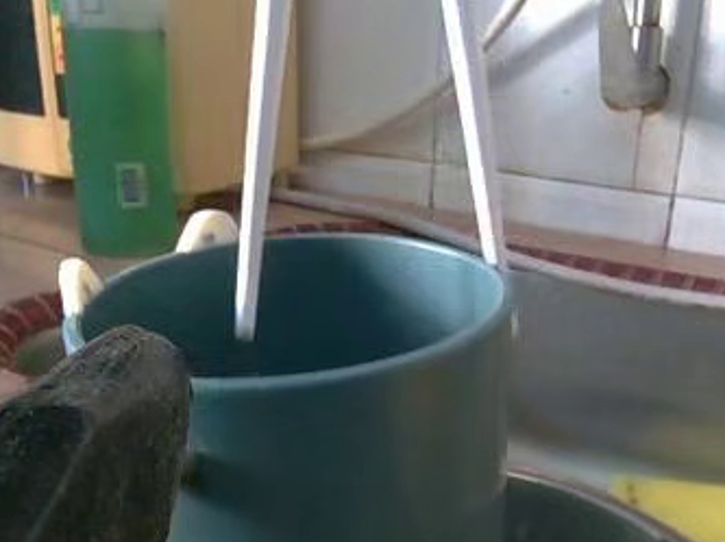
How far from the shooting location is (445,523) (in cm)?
14.3

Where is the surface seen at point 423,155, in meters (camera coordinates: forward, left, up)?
(0.697, -0.049, 0.091)

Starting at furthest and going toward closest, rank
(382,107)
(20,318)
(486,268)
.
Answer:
(382,107) > (20,318) > (486,268)

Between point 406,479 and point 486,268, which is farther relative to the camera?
point 486,268

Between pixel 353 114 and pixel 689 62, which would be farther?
pixel 353 114

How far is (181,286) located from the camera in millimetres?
182

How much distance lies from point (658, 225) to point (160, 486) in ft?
1.87

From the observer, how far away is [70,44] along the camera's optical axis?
1.686 feet

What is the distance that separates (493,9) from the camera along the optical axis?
25.22 inches

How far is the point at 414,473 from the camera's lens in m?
0.14

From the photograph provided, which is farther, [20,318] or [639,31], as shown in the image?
[639,31]

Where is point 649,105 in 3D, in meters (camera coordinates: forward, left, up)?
(0.596, -0.196, 0.112)

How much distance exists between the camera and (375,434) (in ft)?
0.43

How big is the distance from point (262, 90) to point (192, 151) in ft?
1.50

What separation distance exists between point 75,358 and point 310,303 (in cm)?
10.8

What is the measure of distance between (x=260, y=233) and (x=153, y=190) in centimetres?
37.9

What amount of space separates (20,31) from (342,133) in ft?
0.82

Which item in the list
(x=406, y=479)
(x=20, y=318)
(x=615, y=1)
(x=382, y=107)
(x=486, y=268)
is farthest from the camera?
(x=382, y=107)

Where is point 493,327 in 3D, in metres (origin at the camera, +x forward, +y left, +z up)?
(0.142, -0.021, -0.009)

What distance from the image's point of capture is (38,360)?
16.81 inches

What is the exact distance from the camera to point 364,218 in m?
0.66

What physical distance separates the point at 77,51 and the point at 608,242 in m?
0.36

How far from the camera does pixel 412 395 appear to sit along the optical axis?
0.430 feet
